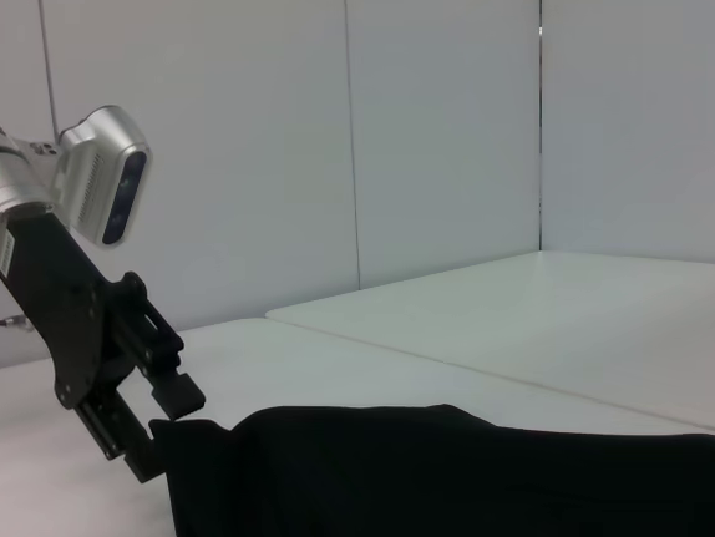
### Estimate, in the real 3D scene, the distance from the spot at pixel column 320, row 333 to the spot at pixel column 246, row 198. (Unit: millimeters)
210 millimeters.

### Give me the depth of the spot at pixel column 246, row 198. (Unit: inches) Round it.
36 inches.

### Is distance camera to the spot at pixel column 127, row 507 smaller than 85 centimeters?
Yes.

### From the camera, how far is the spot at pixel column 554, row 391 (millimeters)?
591 millimeters.

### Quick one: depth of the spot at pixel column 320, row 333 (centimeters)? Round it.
83 centimeters.

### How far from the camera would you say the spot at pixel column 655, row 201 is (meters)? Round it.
1.13 meters.

